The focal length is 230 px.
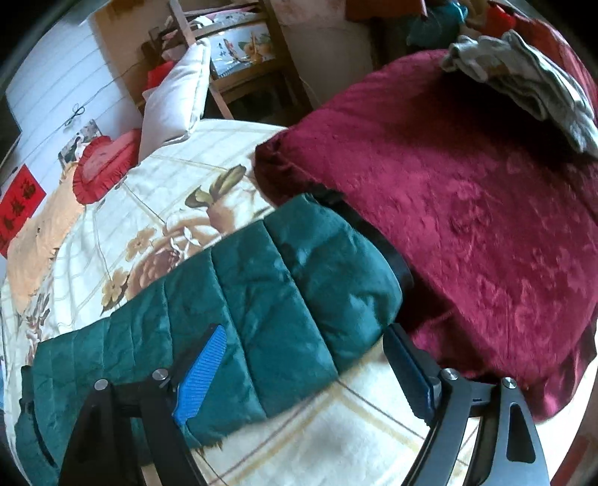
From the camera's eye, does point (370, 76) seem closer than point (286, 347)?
No

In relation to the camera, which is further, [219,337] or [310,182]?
[310,182]

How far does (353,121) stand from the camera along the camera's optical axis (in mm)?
224

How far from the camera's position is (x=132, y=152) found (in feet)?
1.912

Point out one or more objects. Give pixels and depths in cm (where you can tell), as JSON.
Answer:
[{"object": "white pillow", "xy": [176, 97], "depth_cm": 42.0}, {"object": "red cushion", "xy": [105, 165]}, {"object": "grey cloth", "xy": [523, 82]}, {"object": "black cuff band", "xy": [389, 247]}, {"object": "dark red blanket", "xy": [467, 194], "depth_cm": 14.0}]

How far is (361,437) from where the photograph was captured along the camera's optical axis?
0.101 meters

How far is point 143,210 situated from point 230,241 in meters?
0.241

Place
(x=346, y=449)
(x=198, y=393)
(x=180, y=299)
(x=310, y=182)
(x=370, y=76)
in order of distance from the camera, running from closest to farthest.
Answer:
(x=198, y=393)
(x=346, y=449)
(x=180, y=299)
(x=310, y=182)
(x=370, y=76)

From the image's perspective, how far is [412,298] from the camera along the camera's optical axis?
0.423 ft

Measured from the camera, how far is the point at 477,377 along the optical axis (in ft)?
0.300

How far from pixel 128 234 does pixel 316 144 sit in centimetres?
28.9

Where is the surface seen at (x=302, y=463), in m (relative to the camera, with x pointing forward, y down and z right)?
(0.099, 0.118, 0.001)

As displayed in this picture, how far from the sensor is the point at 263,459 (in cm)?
10.5

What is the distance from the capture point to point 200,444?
10.1cm

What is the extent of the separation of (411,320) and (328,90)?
3.335 feet

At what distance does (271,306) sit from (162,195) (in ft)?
0.953

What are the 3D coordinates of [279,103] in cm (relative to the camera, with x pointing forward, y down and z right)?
(82.5, -70.6, -9.7)

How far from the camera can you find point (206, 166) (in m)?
0.308
